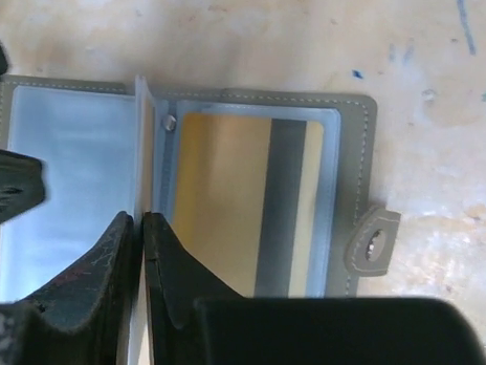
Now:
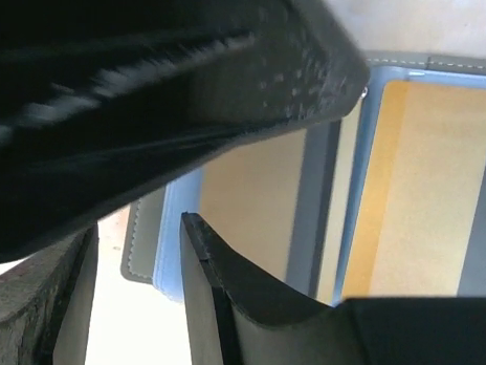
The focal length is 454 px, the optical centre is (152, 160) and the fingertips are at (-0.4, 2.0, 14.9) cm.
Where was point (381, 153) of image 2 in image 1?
[187, 175]
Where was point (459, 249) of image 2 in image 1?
[253, 257]
